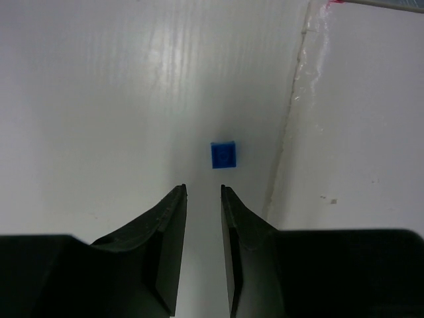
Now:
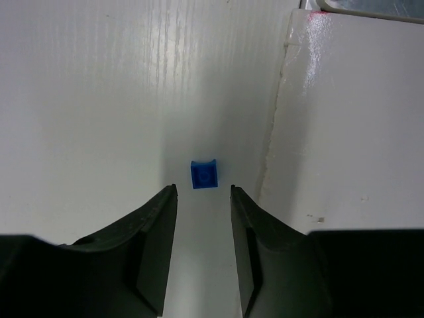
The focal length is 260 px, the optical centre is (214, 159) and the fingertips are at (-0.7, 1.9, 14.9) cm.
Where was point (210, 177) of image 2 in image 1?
[229, 157]
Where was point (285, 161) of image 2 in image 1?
[301, 143]
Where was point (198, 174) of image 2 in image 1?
[218, 154]
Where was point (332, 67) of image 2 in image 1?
[348, 53]
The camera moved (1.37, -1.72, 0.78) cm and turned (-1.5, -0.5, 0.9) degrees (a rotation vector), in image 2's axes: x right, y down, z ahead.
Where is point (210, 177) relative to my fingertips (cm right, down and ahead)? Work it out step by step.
In image 1: (229, 157)
Lens distortion: small
Corrected for the turn = (229, 157) rotated by (1.5, 0.5, -0.9) degrees = (231, 150)
Shift in y = 150 - 177 = -27 px
Pixels from centre = 150 - 159 = -9 px
Depth = (focal length * move down - pixels from centre * move ahead) / shift = (260 * (-1.72) - (-9) * 0.78) / (-27) = (-447.2 - (-7.02)) / (-27) = -440.18 / (-27) = 16.3 cm
Right of the camera = (x - centre x) * depth / focal length = (210 - 214) * 16.3 / 260 = -0.3 cm
Down from the camera = (y - centre y) * depth / focal length = (177 - 159) * 16.3 / 260 = 1.1 cm
From the fingertips = (right, down, depth) - fingertips = (-0.3, 1.1, 16.3) - (-0.7, 1.9, 14.9) = (0.4, -0.8, 1.4) cm
Between the fingers? maybe
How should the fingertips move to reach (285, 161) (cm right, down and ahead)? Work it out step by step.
In image 1: (301, 143)
Lens distortion: small
Corrected for the turn = (301, 143) rotated by (1.5, 0.5, -0.9) degrees = (303, 135)
Shift in y = 135 - 161 = -26 px
Pixels from centre = 135 - 159 = -24 px
Depth = (focal length * move down - pixels from centre * move ahead) / shift = (260 * (-1.72) - (-24) * 0.78) / (-26) = (-447.2 - (-18.72)) / (-26) = -428.48 / (-26) = 16.5 cm
Right of the camera = (x - centre x) * depth / focal length = (285 - 214) * 16.5 / 260 = 4.5 cm
Down from the camera = (y - centre y) * depth / focal length = (161 - 159) * 16.5 / 260 = 0.1 cm
From the fingertips = (right, down, depth) - fingertips = (4.5, 0.1, 16.5) - (-0.7, 1.9, 14.9) = (5.2, -1.8, 1.6) cm
Between the fingers? no
